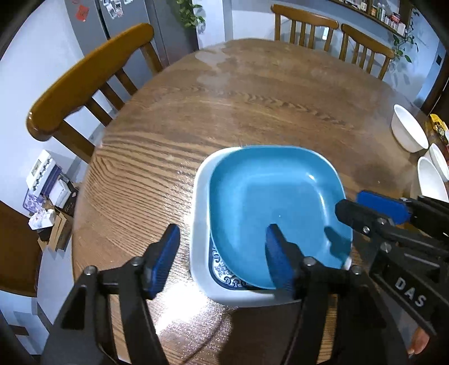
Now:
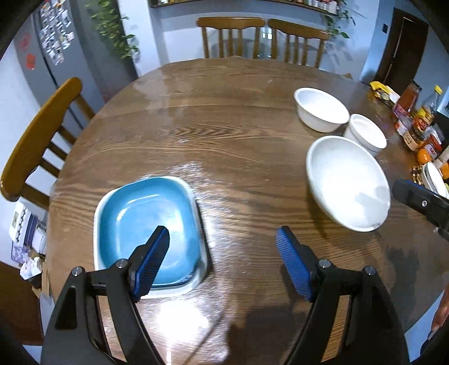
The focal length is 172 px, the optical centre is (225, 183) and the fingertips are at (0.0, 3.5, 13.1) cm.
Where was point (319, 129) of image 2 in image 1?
[404, 145]
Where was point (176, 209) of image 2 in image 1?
[319, 193]
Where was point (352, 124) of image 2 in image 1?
[434, 153]
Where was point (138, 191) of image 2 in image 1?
[267, 159]
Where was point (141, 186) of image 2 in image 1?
[272, 154]
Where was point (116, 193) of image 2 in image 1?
[234, 154]
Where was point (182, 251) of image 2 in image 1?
[325, 246]
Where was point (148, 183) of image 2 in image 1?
[283, 152]
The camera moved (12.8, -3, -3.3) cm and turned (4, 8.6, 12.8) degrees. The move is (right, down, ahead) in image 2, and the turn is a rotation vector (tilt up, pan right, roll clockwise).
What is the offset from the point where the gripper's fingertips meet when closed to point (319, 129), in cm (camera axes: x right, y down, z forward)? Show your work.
Match in image 1: (404, 145)
Lens distortion: too large to triangulate
Depth by eye ≈ 27.5 cm
Right of the camera ≈ 17.5 cm
Down from the camera ≈ -10.0 cm
Offset = (right, down, depth) - fingertips = (17.5, -10.0, 27.5) - (0.0, 3.5, 13.1) = (17.5, -13.5, 14.4) cm
Between the fingers? no
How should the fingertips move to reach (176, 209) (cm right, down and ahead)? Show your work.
Match in image 1: (319, 193)
Lens distortion: too large to triangulate
Depth by eye ≈ 19.9 cm
Right of the camera ≈ -5.9 cm
Down from the camera ≈ 3.1 cm
Offset = (right, down, depth) - fingertips = (-5.9, 3.1, 19.9) - (0.0, 3.5, 13.1) = (-5.9, -0.4, 6.8) cm
Between the fingers? no
